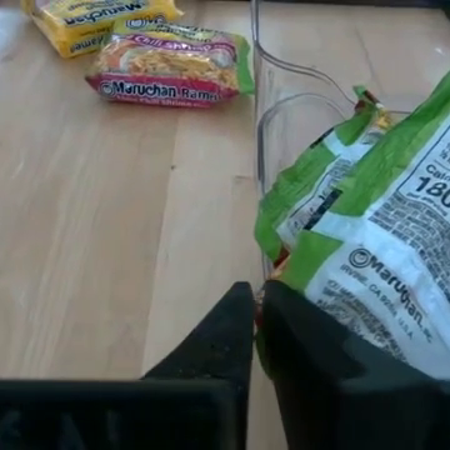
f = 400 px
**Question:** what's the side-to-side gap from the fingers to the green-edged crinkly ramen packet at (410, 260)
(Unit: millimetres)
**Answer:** Right: 36 mm

